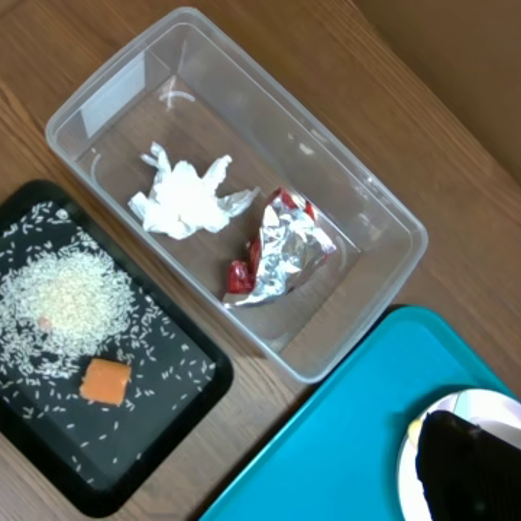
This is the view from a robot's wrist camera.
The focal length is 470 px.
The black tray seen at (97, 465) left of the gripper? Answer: Yep.
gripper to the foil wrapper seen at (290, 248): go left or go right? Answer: Looks like right.
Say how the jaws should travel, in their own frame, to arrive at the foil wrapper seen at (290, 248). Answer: It's 3.5 in to the right, 4.5 in down and 13.3 in forward.
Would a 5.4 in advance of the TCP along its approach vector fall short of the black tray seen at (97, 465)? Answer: Yep.
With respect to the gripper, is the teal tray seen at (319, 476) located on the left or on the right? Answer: From what I can see, right.
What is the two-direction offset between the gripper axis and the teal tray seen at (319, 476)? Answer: Aligning the claw with the teal tray seen at (319, 476) in the gripper's own frame takes 4.9 in to the right and 13.1 in down.
